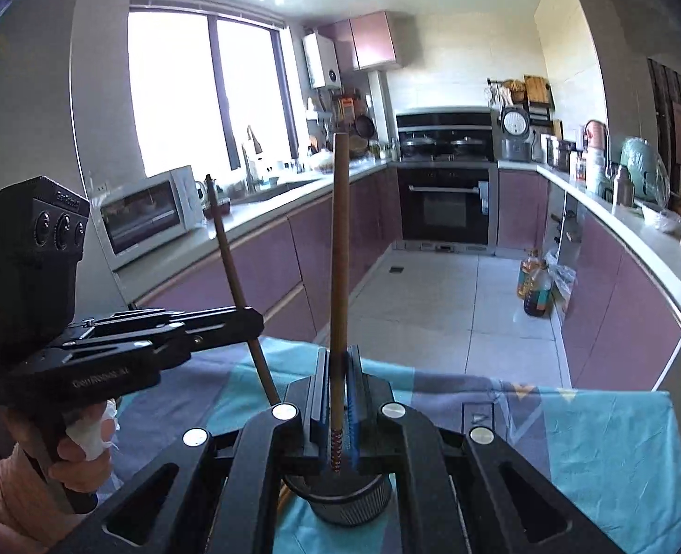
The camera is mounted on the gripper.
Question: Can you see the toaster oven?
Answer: Yes

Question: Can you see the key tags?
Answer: No

